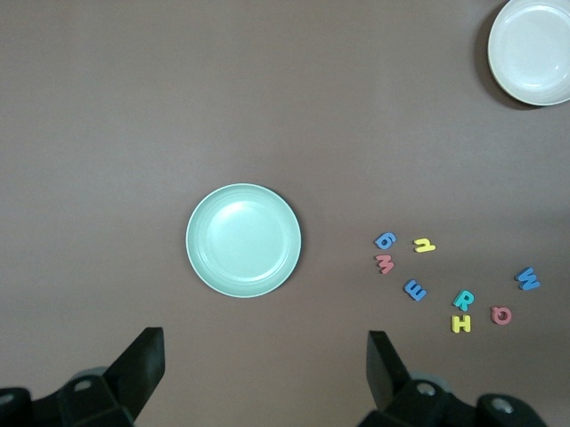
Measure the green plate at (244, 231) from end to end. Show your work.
True size ~ 19.8 cm
Endpoints: (203, 280), (283, 200)
Size in pixels = sqrt((283 - 203)**2 + (280 - 200)**2) = 113 px
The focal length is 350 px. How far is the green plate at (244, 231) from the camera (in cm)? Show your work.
Distance from the camera = focal length * true size / size in pixels = 350 * 19.8 / 113 = 61.3 cm
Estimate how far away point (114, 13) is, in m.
0.594
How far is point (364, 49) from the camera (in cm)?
60.4
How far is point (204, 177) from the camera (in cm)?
61.4
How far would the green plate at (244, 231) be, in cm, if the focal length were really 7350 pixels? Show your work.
Distance from the camera = focal length * true size / size in pixels = 7350 * 19.8 / 113 = 1287.9 cm
